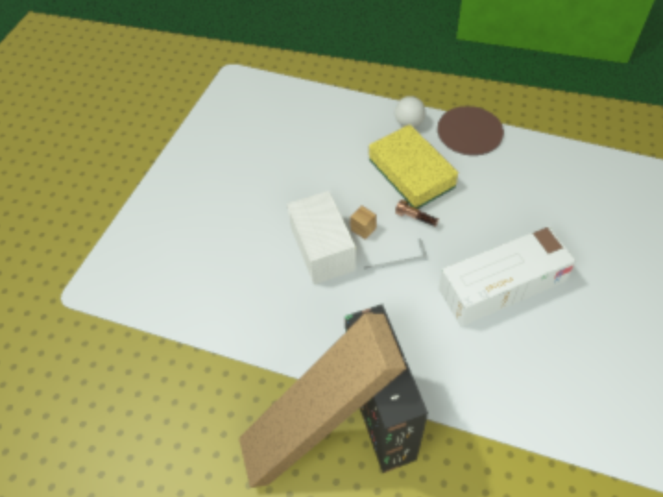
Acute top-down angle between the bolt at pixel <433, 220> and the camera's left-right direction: 31°
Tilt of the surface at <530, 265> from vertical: 90°
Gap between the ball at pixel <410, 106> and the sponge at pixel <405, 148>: 0.9 centimetres
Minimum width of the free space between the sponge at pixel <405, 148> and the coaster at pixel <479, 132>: 3.1 centimetres
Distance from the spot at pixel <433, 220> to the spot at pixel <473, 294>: 12.0 centimetres
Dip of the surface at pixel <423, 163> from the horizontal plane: 0°
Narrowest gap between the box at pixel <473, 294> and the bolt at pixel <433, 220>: 6.9 centimetres
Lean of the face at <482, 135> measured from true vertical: 90°
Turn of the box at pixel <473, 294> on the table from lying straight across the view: 22°
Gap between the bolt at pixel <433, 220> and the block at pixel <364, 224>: 2.7 centimetres
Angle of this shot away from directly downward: 34°
